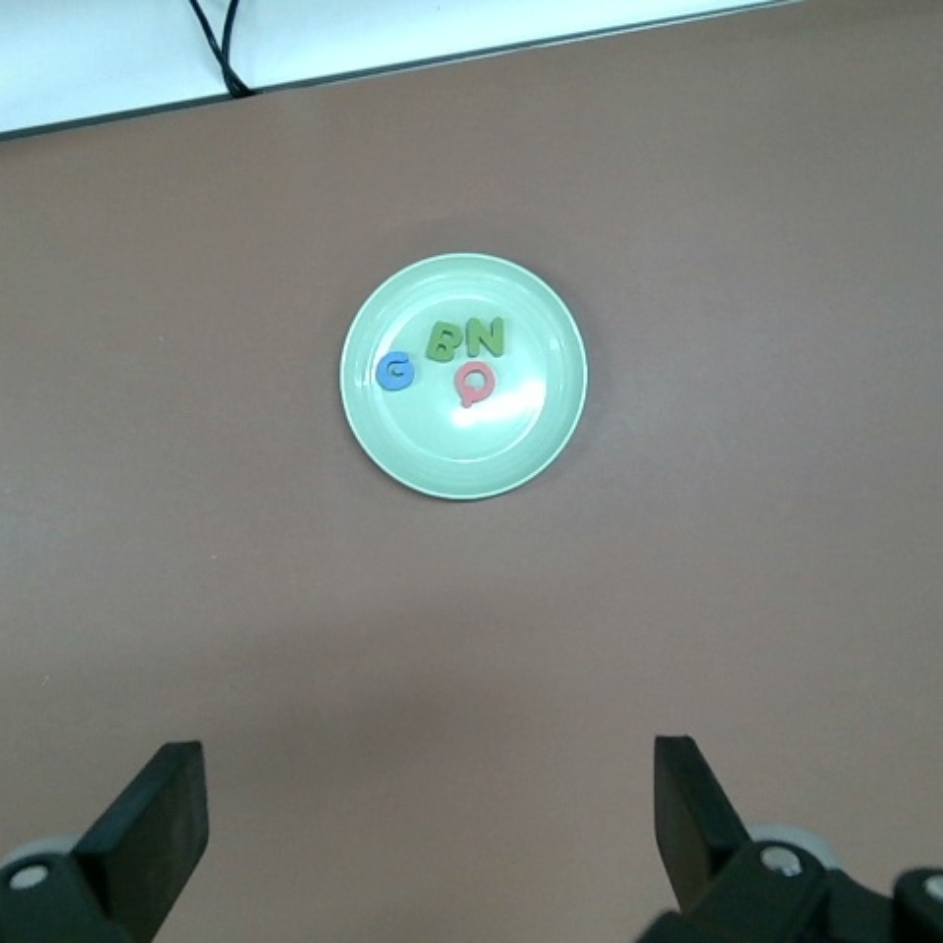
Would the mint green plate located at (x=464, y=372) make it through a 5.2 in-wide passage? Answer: No.
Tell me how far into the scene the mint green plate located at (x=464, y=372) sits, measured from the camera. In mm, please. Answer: 630 mm.
